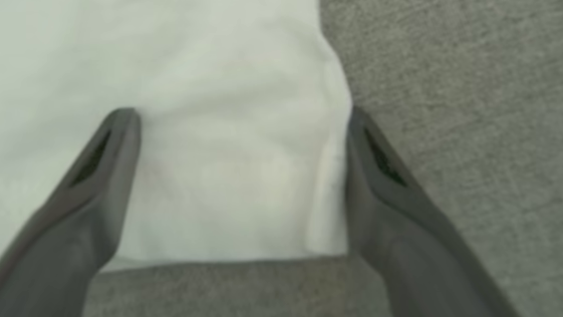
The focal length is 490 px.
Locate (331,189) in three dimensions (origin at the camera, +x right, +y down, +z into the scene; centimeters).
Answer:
(0.9, 0.6, 9.7)

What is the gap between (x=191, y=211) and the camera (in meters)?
0.096

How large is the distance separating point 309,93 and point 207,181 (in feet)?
0.087

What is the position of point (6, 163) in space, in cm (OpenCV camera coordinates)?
(-5.6, 0.2, 9.4)

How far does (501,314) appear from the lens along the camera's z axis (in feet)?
0.225

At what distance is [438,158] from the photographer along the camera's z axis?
0.096 meters

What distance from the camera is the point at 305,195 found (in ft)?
0.320

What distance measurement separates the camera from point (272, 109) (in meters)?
0.097

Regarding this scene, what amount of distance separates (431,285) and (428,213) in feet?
0.041

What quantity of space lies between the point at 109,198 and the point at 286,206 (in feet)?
0.110

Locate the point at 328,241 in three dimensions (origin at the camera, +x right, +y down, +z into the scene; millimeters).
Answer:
(8, 15, 97)

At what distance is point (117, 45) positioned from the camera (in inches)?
3.76

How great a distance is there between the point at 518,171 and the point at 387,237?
32 millimetres

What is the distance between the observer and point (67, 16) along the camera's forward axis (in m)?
0.094

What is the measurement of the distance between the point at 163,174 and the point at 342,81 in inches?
1.55

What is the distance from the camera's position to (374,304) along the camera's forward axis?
98mm

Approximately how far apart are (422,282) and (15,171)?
0.252ft

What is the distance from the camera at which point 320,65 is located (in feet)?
0.311
